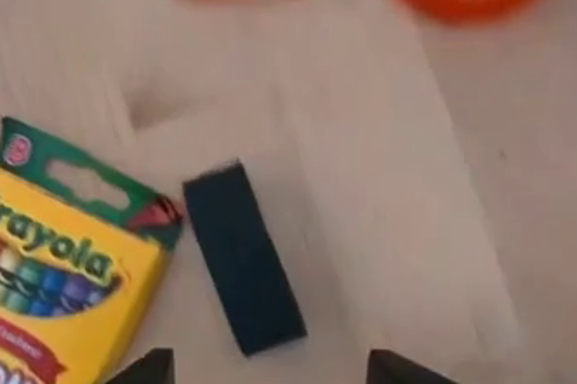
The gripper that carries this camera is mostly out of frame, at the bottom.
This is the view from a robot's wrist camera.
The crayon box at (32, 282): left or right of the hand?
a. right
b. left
b.

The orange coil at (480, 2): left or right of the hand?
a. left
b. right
b.

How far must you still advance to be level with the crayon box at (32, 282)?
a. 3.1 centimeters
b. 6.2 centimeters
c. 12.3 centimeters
b.

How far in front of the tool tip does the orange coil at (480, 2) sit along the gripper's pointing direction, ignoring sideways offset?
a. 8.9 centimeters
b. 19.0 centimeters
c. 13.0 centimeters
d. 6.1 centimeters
a.

